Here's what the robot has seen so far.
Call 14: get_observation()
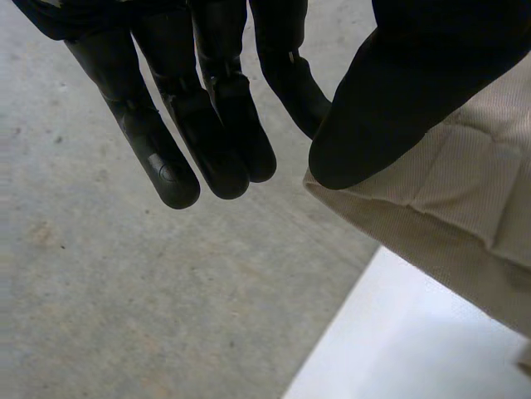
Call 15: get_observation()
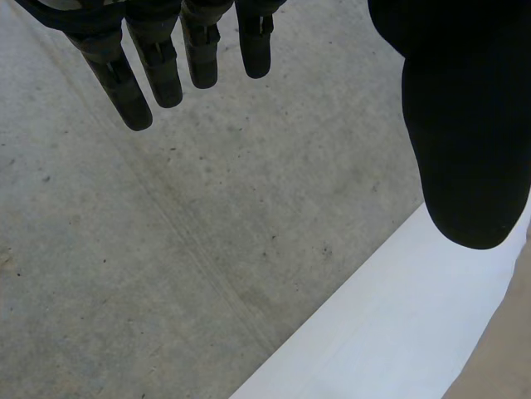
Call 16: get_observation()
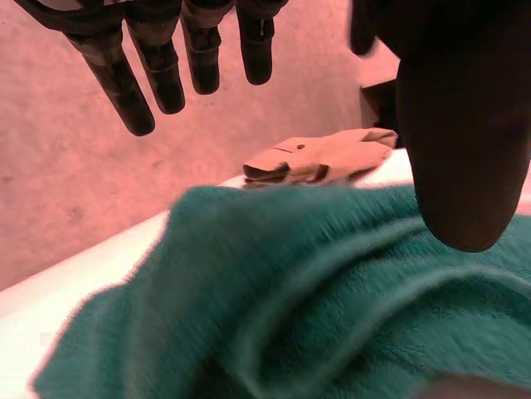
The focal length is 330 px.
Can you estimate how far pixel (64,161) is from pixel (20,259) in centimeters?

18.8 centimeters

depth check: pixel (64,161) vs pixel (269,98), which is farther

pixel (269,98)

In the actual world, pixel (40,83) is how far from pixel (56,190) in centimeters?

19.6 centimeters

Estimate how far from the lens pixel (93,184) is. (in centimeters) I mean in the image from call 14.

47.9 centimeters

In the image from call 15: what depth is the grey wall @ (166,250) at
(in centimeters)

58.9 centimeters

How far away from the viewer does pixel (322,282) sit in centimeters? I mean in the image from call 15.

67.1 centimeters

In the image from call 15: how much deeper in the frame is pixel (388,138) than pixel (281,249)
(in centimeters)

16.2 centimeters

